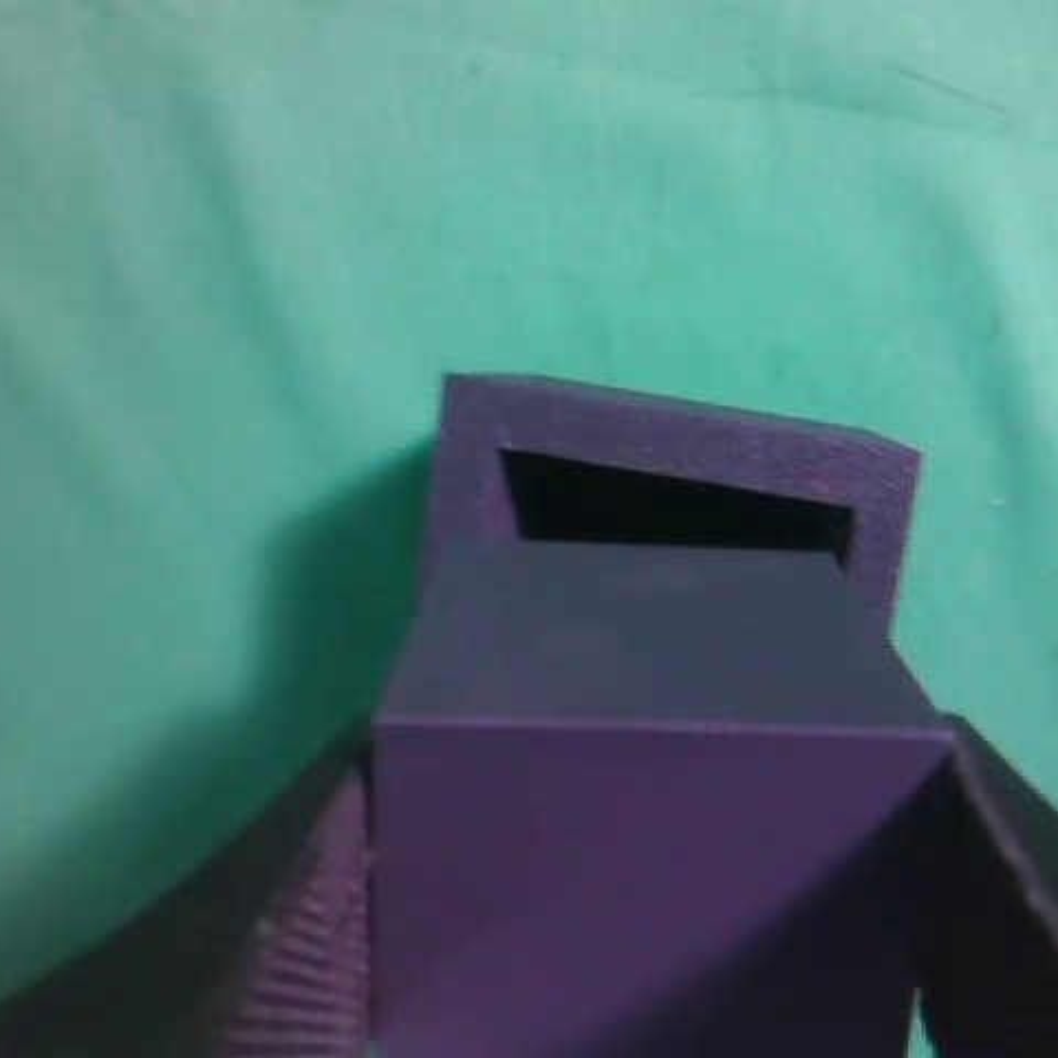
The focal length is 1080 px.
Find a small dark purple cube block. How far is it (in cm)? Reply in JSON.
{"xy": [660, 761], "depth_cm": 10.4}
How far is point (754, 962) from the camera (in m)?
0.111
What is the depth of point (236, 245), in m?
0.259
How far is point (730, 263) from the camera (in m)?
0.251
